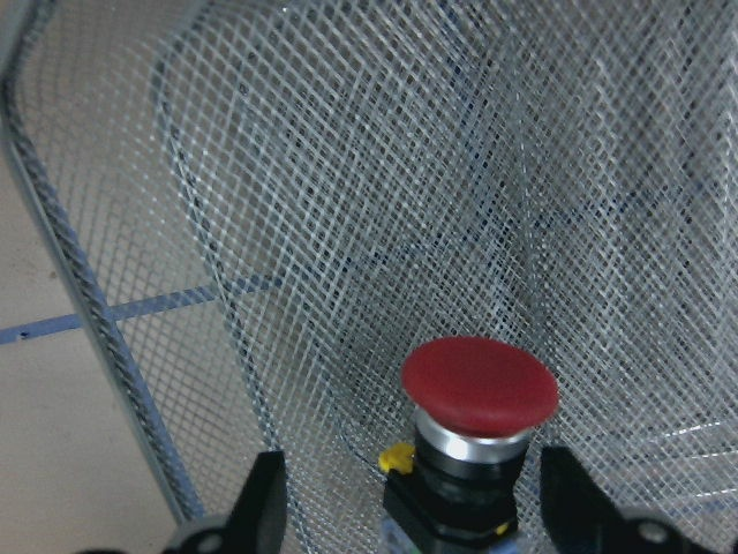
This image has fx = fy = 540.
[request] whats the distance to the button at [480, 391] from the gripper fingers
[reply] The button at [480, 391] is 44 millimeters away.
